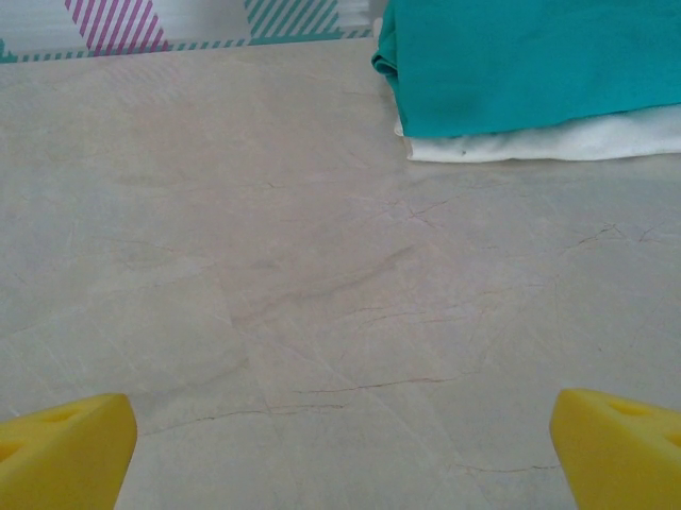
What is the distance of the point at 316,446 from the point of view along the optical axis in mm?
155

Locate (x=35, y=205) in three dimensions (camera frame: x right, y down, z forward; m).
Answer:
(-0.189, -0.032, 0.261)

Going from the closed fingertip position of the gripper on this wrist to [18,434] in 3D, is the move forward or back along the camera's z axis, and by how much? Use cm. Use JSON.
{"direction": "back", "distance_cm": 1.9}

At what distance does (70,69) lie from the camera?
0.383 m

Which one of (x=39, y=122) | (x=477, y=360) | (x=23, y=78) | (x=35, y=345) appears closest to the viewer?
(x=477, y=360)

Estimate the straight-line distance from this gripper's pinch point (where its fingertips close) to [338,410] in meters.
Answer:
0.074

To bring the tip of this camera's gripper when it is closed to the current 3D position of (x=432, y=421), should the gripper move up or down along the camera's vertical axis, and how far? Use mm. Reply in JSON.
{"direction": "down", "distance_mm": 27}

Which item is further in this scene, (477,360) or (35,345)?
(35,345)

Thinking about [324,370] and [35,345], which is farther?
[35,345]

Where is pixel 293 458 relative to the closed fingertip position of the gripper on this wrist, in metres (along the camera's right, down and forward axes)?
(-0.017, 0.039, 0.060)

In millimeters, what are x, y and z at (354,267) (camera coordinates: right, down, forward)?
(10, 5, 207)

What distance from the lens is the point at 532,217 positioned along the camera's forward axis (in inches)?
8.51

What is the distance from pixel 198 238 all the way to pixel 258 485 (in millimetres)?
131

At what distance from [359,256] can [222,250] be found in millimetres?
73

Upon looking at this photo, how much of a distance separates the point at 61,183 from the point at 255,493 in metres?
0.239

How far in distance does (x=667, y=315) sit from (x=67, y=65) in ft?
1.613

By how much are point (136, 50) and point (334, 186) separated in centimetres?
32.2

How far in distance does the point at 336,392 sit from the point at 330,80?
248 mm

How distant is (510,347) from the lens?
0.566 feet

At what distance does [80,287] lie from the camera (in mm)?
215

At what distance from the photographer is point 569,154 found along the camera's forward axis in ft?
0.775

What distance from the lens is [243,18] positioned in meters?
0.398

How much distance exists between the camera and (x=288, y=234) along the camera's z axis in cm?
22.4

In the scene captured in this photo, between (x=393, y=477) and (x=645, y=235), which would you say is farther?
(x=645, y=235)

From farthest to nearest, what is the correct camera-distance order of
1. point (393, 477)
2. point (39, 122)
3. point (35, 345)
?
point (39, 122) > point (35, 345) > point (393, 477)

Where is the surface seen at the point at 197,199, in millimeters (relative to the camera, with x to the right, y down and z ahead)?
(-83, -34, 250)

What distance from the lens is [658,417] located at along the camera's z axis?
0.246 ft
